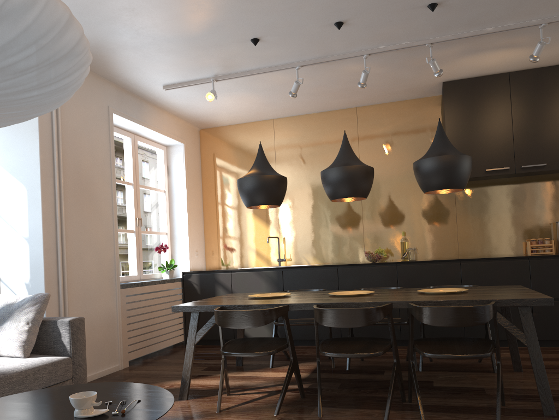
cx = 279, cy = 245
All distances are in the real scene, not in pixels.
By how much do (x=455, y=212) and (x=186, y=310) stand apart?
3.50m

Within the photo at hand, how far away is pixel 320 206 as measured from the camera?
604 cm

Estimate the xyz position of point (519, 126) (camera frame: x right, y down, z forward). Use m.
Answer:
(2.46, -1.23, 4.94)

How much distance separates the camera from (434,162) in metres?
3.36

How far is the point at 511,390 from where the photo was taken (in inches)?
131

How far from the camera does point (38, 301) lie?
3265mm

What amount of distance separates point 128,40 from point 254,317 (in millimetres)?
2483

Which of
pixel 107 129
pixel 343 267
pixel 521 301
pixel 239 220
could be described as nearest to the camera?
pixel 521 301

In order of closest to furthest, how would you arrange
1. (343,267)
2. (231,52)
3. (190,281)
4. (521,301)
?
1. (521,301)
2. (231,52)
3. (343,267)
4. (190,281)

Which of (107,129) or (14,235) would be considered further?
(107,129)

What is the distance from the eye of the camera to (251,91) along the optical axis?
5.17 m

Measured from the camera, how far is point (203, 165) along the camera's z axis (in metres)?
6.53

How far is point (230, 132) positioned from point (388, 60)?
254 centimetres

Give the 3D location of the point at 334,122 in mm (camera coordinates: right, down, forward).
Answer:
(682, -1540, 5998)

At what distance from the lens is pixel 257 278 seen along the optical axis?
218 inches

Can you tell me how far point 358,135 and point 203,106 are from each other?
190cm

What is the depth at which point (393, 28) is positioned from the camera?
3897 mm

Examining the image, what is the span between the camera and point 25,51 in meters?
1.18

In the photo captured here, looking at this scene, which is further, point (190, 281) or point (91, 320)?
point (190, 281)

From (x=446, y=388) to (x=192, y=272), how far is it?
10.8 ft

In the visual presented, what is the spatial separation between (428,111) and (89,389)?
493 centimetres

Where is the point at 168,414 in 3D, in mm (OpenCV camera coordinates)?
(-732, 1105, 3182)
